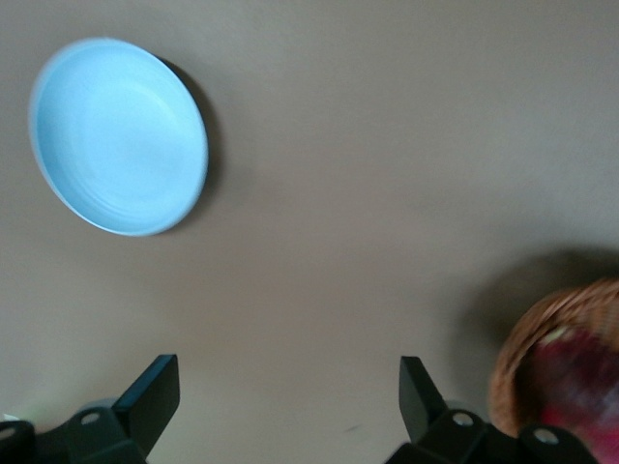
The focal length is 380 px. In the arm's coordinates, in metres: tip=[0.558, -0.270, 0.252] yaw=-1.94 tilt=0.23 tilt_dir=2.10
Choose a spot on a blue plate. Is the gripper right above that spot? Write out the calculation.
Blue plate: at (119, 134)
Where the gripper would land: (335, 232)
Gap right in the picture: about -0.236 m
Gap up in the picture: about 0.107 m
Picture right, in the arm's axes = (cos(yaw), sin(yaw)) = (cos(-1.94), sin(-1.94)) = (-0.361, -0.933)
Picture up, in the arm's axes = (-sin(yaw), cos(yaw)) = (0.933, -0.361)
Move = gap right * picture right + gap up * picture up = -0.236 * (-0.361, -0.933) + 0.107 * (0.933, -0.361) = (0.185, 0.182) m
Goal = tip + move = (0.558, -0.270) + (0.185, 0.182) = (0.743, -0.088) m
Length of the move = sqrt(0.185^2 + 0.182^2) = 0.260 m
Lined up (within 0.02 m)? 0.260 >= 0.02, so no
